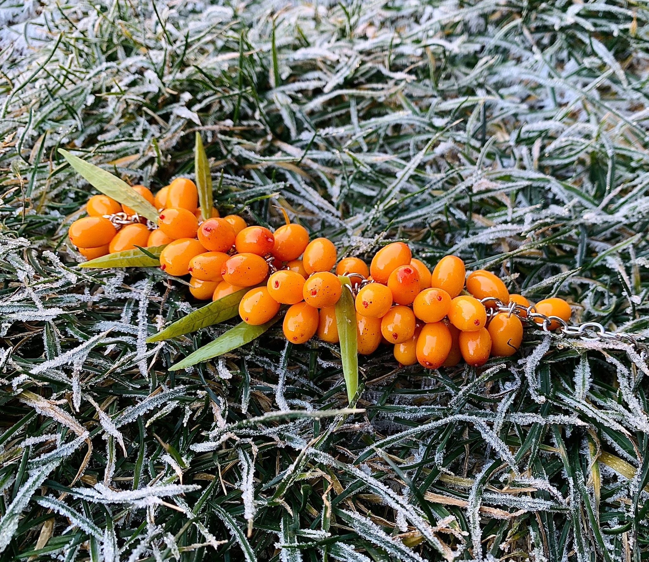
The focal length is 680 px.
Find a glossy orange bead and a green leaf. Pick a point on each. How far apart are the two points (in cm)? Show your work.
Glossy orange bead: pixel (433, 345), depth ≈ 14.8 cm
Green leaf: pixel (347, 337), depth ≈ 14.8 cm
Difference in the image plane ≈ 1.9 cm
Depth difference = 14.8 - 14.8 = 0.0 cm
Total distance = sqrt(difference in the image plane^2 + depth difference^2) = sqrt(1.9^2 + 0.0^2) = 1.9 cm
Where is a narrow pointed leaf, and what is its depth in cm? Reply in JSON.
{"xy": [112, 186], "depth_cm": 16.8}
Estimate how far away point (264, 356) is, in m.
0.163
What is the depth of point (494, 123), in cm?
20.9
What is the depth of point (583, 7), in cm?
21.5
